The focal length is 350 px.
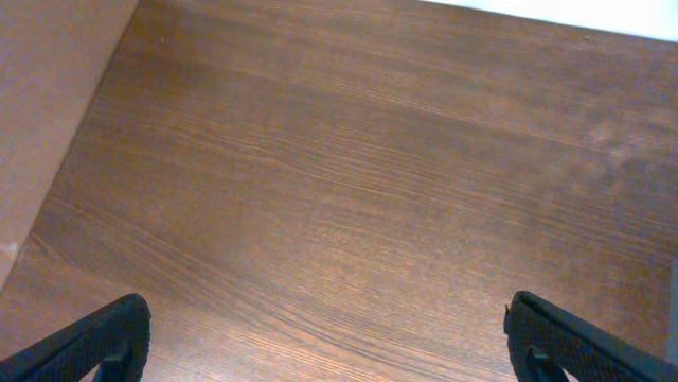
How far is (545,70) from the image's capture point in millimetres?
392

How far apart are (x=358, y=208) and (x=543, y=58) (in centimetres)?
27.8

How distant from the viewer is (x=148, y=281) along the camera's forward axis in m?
0.380

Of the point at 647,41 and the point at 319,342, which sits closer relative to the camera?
the point at 319,342

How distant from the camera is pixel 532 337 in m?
0.075

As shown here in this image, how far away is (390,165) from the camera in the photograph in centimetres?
38.4

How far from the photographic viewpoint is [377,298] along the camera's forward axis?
13.79 inches

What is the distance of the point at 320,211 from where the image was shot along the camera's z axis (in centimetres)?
37.9

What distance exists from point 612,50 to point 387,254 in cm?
34.9

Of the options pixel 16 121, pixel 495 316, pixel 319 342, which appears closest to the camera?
pixel 495 316

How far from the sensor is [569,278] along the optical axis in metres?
0.336

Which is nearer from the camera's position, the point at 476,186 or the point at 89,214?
the point at 476,186

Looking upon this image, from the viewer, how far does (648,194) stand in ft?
1.141

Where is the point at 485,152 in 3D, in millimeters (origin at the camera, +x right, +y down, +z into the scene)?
(160, -43, 376)

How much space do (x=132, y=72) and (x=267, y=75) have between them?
7.32 inches

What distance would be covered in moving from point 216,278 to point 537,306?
35.1 centimetres

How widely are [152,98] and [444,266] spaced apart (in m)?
0.409

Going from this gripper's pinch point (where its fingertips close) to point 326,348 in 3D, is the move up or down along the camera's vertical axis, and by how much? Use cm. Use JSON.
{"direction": "down", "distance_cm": 12.3}

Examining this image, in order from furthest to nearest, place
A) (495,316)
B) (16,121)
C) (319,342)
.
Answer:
(16,121)
(319,342)
(495,316)

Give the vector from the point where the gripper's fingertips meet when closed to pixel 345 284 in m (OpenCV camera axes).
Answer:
(0.007, 0.063, 0.262)

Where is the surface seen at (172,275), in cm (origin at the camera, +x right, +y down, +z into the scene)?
(-18.6, 9.3, 37.9)

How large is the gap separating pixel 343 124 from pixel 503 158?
0.181m

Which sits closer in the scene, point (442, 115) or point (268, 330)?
point (268, 330)

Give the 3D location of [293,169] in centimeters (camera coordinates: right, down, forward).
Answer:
(-5.3, -2.5, 39.4)

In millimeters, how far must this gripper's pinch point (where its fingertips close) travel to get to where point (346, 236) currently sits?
274

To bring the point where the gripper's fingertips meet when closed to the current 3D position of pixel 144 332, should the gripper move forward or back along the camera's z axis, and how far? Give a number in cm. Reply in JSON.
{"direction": "back", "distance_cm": 2.0}

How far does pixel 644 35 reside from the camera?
38.8cm
